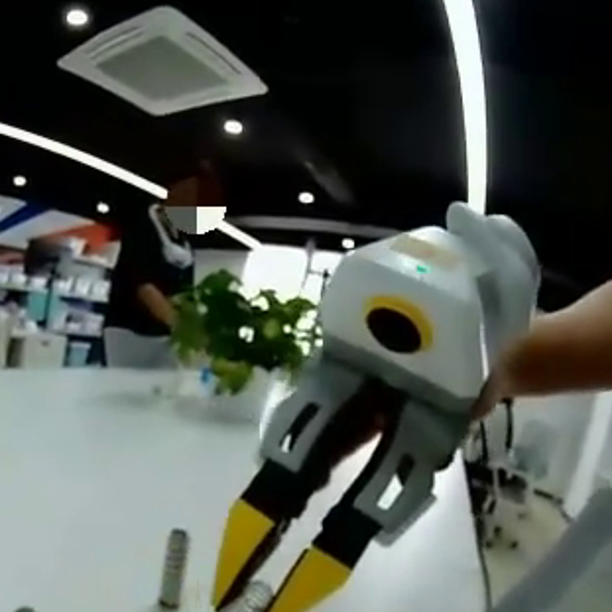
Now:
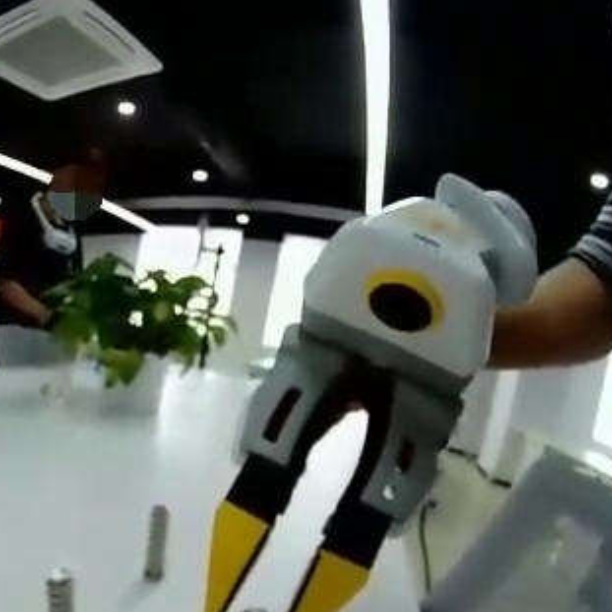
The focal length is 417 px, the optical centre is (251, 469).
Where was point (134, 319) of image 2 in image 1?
[245, 334]
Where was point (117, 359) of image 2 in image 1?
[227, 369]
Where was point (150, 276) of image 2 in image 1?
[262, 294]
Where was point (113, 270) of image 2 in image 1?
[227, 286]
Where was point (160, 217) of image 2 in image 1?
[267, 236]
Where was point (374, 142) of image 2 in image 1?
[474, 171]
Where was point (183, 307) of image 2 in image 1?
[292, 327]
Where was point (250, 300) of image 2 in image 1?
hidden
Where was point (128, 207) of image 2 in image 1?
[237, 225]
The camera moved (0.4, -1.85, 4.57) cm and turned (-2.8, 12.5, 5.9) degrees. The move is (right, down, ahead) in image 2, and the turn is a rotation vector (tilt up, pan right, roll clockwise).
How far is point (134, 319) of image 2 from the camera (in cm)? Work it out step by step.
Match in image 1: (245, 334)
Lens distortion: too large to triangulate
Estimated depth ≈ 75.8 cm
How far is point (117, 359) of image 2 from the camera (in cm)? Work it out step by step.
Match in image 1: (227, 369)
Lens distortion: too large to triangulate
Estimated depth ≈ 74.6 cm
